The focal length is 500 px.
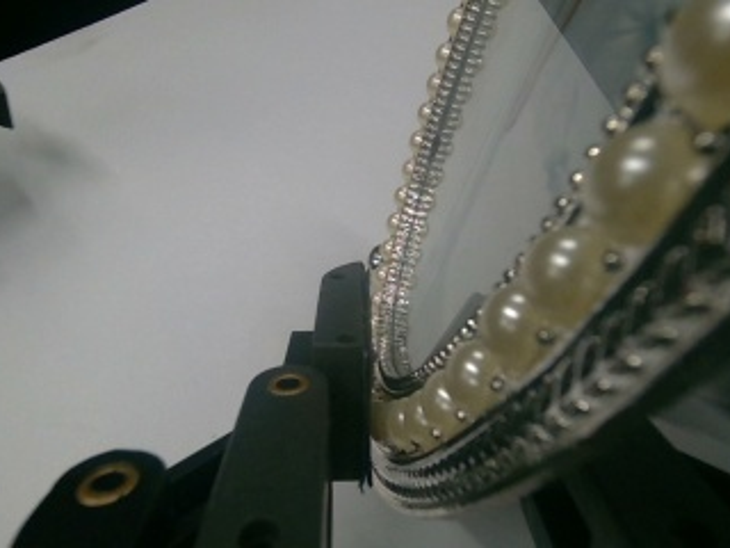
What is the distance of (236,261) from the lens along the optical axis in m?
0.186

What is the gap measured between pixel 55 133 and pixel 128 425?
0.216 meters

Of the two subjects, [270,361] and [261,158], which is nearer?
[270,361]

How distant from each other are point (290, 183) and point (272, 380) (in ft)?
0.498

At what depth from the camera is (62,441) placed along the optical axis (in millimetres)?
145

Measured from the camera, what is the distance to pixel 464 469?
0.222ft

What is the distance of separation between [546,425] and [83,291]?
18.5 centimetres

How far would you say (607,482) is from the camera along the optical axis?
5.4 centimetres

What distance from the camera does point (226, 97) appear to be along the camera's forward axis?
0.277m

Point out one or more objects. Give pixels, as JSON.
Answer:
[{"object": "pearl-rimmed mirror", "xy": [564, 263]}]

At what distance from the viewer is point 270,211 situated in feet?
0.664

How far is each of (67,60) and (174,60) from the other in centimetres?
9.4

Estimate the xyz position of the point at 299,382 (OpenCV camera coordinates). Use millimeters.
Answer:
(-10, 16, 73)

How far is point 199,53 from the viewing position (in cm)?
32.6

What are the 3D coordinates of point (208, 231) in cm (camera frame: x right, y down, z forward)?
(-6.4, -1.7, 20.0)

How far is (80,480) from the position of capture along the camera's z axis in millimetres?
58

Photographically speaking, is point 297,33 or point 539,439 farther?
point 297,33

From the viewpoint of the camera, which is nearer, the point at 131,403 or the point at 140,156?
the point at 131,403
